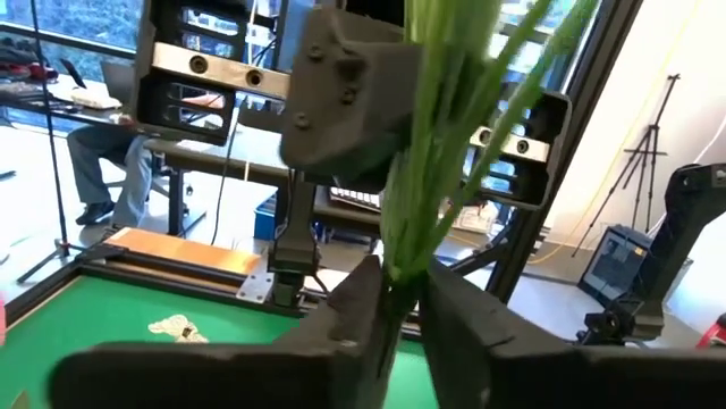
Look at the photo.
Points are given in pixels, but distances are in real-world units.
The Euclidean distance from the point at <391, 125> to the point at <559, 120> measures 10.8cm.
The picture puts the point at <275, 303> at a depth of 66.5cm.
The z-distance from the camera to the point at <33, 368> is 47.8cm.
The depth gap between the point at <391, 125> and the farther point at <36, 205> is 227.0cm.
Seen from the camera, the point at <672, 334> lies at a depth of 250.8cm.
